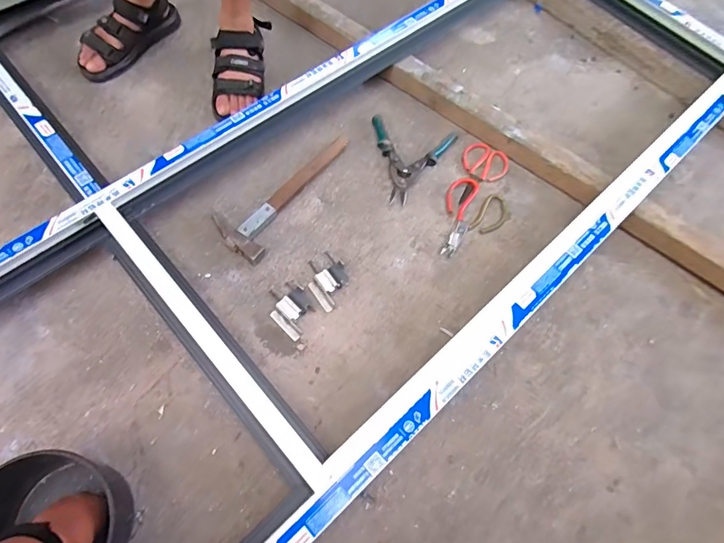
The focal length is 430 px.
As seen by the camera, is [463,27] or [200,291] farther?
[463,27]

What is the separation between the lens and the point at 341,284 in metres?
0.743

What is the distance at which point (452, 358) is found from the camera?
64.3 centimetres

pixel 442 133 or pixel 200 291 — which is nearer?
pixel 200 291

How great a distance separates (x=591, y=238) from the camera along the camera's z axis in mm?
754

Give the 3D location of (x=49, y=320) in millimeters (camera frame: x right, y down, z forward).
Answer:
(-525, 83, 682)

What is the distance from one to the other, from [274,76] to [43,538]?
86.2 centimetres

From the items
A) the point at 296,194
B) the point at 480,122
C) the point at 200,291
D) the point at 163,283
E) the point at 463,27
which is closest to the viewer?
the point at 163,283

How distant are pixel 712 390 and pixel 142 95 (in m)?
1.209

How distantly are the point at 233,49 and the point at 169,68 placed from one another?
170 millimetres

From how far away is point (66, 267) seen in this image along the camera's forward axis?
69.5 centimetres

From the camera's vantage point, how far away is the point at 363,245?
2.627 ft

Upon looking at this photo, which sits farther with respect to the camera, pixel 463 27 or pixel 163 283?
pixel 463 27

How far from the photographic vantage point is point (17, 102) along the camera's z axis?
72.2 cm

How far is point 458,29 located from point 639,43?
41.3cm

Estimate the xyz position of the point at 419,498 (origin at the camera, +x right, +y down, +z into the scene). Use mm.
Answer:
(84, 341, 654)

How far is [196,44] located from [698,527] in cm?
127.6

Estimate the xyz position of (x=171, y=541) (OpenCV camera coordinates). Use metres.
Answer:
(-0.271, 0.382, 0.588)

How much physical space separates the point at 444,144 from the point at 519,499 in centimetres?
65.4

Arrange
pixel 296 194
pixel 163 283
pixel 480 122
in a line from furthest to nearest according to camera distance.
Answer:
1. pixel 480 122
2. pixel 296 194
3. pixel 163 283

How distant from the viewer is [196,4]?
97.8cm

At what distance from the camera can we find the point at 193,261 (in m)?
0.753

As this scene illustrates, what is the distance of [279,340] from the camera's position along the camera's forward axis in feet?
2.340
